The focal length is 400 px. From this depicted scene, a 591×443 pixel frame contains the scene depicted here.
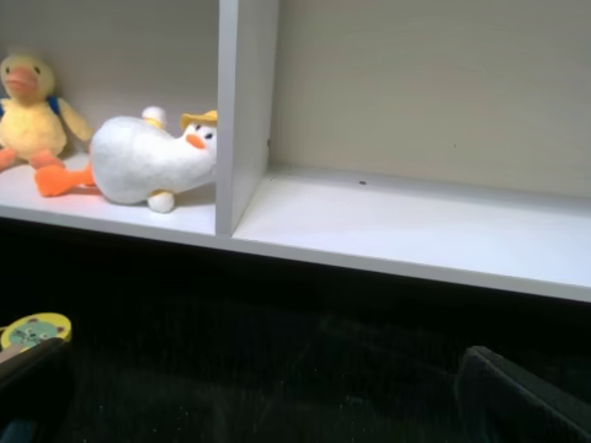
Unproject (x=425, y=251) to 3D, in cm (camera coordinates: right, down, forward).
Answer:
(10.3, 2.4, 33.1)

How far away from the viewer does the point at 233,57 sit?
0.866 feet

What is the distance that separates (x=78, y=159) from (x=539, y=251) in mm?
468

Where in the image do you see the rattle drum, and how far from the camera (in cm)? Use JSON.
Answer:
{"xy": [16, 339], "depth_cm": 30.4}

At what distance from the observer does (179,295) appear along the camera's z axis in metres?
0.39

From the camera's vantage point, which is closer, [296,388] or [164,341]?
[296,388]

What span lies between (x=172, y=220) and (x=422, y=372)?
0.786ft

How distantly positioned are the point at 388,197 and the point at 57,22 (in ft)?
1.33

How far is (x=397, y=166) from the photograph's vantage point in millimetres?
479

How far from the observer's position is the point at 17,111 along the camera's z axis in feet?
1.30

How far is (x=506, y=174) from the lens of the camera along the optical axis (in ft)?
1.53

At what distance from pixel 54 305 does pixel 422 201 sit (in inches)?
14.87

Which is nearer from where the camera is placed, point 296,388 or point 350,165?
point 296,388

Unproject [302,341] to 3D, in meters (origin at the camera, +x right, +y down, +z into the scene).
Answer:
(0.005, 0.104, 0.349)

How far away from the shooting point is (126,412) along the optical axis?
10.62 inches

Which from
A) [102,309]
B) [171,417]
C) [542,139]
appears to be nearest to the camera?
[171,417]

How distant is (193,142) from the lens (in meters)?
0.34

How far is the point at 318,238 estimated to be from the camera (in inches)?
13.26
